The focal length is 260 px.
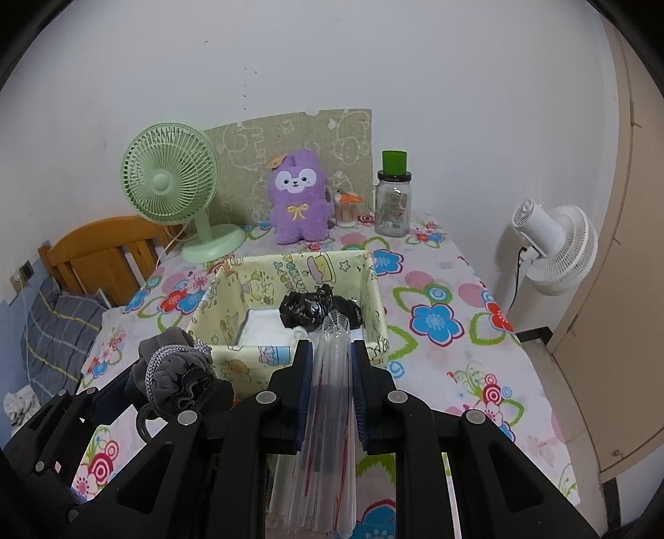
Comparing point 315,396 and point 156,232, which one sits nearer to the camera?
point 315,396

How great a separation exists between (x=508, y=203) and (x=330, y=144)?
1.868 feet

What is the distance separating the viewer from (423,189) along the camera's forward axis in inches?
24.63

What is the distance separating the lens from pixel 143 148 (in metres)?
0.33

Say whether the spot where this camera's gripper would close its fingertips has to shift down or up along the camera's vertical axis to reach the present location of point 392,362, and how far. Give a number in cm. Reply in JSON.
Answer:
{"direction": "down", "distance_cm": 6.0}

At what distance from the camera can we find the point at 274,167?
1.778ft

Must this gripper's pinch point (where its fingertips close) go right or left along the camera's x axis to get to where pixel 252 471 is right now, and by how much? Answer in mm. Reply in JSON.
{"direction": "left", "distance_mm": 20}

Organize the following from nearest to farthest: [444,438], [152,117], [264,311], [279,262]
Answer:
[444,438] → [279,262] → [264,311] → [152,117]

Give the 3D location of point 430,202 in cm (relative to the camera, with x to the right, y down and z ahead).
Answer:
(27.7, -22.6, 64.6)

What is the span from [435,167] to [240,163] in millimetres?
511

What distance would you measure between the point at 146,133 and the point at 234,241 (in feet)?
1.07

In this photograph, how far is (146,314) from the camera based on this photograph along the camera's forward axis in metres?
0.40

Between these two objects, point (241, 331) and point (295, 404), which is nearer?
point (295, 404)

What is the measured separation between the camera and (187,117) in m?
0.48

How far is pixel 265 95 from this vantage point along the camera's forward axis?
1.555ft

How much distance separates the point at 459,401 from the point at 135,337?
1.658ft

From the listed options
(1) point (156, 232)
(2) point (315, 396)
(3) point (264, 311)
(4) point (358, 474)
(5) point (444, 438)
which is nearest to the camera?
(5) point (444, 438)

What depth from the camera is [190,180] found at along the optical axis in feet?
1.29

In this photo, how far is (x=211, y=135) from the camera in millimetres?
520

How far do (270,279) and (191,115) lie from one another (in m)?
0.53

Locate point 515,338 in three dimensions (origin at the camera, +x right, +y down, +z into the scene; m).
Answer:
(0.271, 0.080, 0.297)

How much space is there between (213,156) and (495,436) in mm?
514

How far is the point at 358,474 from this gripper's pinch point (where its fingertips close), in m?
0.16

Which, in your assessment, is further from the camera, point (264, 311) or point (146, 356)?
point (264, 311)

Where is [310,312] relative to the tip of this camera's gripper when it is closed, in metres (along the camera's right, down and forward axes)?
(-0.025, -0.002, 0.179)

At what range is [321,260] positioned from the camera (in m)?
0.32

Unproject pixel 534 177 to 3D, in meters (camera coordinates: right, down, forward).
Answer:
(0.656, -0.342, 0.570)
